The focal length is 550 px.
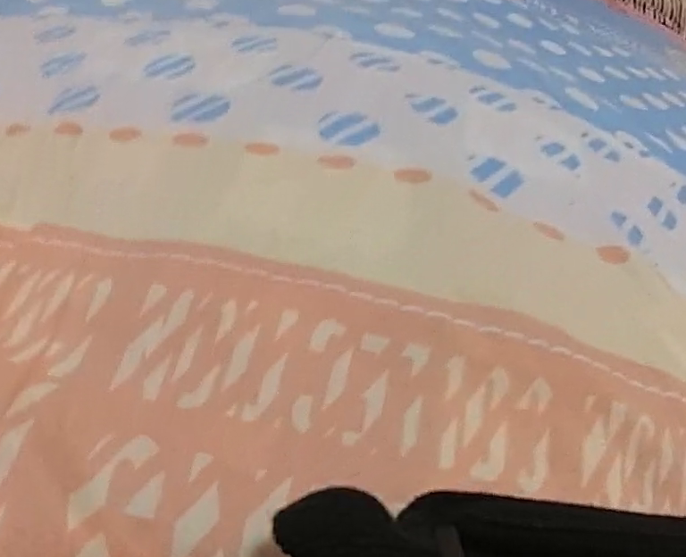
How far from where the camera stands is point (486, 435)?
151 mm

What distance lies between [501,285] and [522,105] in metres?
0.18

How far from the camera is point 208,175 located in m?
0.21

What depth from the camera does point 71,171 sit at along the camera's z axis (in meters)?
0.20

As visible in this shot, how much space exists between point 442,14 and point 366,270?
371mm

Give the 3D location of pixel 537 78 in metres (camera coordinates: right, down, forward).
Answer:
(0.143, -0.159, 0.383)

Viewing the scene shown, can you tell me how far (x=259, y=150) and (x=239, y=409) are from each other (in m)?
0.12

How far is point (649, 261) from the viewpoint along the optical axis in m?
0.24

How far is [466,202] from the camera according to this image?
228mm

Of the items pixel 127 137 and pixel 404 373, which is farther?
pixel 127 137

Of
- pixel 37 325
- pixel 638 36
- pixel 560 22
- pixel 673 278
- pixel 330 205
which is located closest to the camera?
pixel 37 325

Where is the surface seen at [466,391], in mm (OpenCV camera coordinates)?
(38, 34, 160)

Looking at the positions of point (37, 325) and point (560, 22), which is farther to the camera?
point (560, 22)

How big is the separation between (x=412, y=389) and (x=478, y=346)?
30 millimetres

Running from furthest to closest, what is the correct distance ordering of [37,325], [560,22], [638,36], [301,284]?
[638,36], [560,22], [301,284], [37,325]

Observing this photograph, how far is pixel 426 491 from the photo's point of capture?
0.14 m

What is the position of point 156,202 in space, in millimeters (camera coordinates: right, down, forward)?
(-70, -31, 198)

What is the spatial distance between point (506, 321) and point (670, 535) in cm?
9.0

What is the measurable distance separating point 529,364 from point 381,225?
75 millimetres

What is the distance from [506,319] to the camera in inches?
7.25

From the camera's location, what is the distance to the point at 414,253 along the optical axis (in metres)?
0.20

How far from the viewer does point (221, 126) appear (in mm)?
240

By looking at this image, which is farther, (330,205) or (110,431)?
(330,205)
